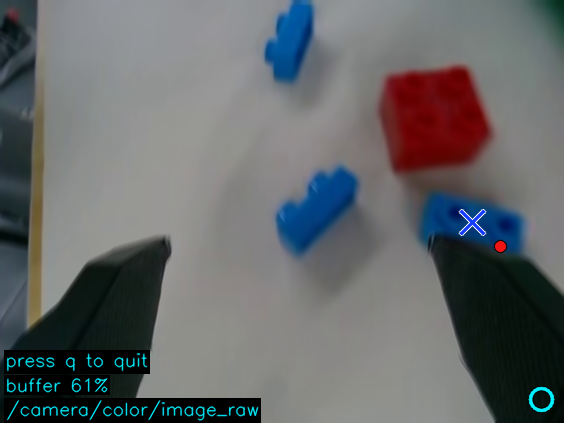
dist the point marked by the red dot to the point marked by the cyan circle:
70mm
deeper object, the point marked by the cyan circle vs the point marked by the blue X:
the point marked by the blue X
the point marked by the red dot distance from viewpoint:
122mm
